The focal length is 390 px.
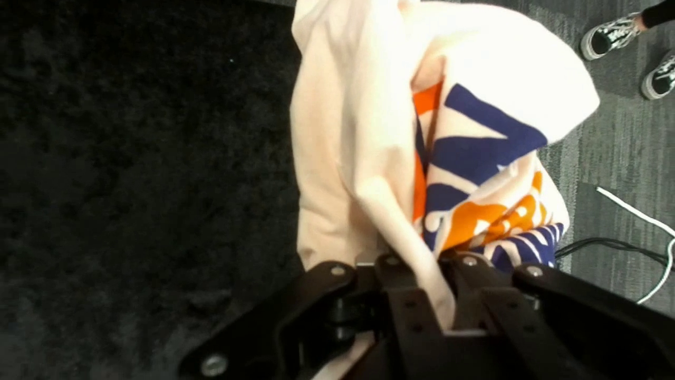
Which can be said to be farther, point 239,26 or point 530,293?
point 239,26

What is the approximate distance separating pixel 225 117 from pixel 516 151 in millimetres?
126

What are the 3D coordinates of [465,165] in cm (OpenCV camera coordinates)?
(4.4, -0.9, 13.3)

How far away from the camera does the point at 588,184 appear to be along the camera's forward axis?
4.313ft

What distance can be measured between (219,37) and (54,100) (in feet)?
0.246

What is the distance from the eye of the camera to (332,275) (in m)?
0.118

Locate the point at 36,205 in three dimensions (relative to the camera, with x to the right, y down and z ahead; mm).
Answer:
(-125, 5, 160)

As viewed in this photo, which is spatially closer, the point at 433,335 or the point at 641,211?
the point at 433,335

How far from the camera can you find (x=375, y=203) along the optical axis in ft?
0.419

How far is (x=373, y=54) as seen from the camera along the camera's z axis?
0.426 feet

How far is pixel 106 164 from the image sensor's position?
168 millimetres

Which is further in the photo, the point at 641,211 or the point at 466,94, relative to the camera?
the point at 641,211

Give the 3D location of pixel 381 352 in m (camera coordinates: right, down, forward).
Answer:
(0.010, 0.036, 0.088)

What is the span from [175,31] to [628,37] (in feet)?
5.176

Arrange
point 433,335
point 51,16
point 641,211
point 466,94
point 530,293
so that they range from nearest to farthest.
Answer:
point 433,335, point 530,293, point 466,94, point 51,16, point 641,211

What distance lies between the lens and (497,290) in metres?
0.104

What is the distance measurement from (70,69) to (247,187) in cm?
8.9

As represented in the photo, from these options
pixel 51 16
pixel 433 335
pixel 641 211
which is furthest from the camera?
pixel 641 211

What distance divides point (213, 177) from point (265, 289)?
0.057 meters

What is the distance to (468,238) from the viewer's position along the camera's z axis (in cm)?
14.1

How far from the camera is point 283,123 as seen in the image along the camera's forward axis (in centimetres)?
18.9

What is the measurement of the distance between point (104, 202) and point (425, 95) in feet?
0.462

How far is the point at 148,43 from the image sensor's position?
0.574 ft
